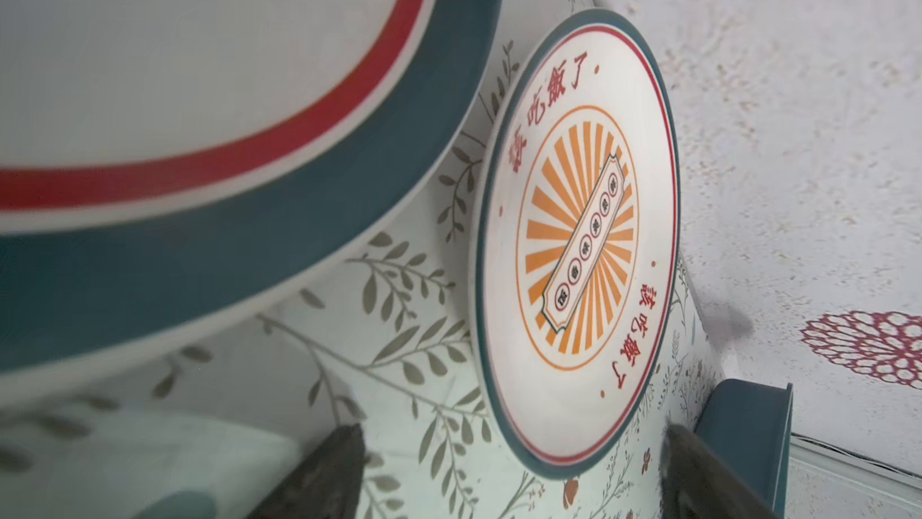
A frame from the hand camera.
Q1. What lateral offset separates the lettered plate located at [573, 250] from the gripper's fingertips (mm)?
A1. right by 30 mm

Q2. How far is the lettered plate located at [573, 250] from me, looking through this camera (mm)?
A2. about 167 mm

